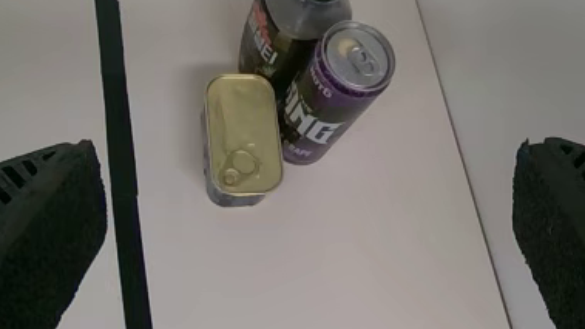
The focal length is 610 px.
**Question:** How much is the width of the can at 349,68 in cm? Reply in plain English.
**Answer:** About 4.9 cm, judging by the image.

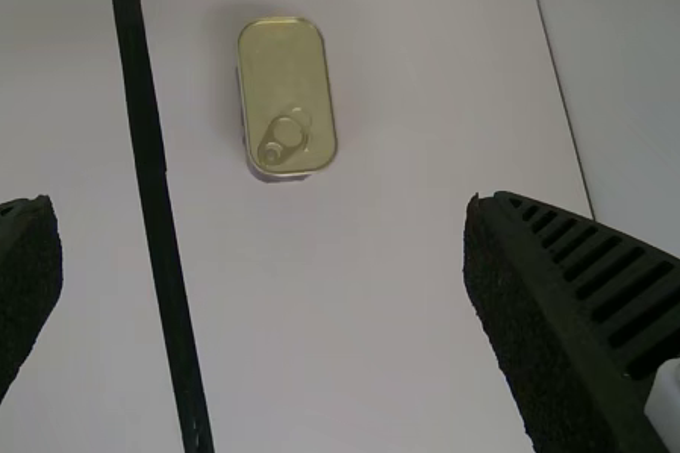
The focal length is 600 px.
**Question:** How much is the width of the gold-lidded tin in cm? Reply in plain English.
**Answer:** About 5.4 cm, judging by the image.

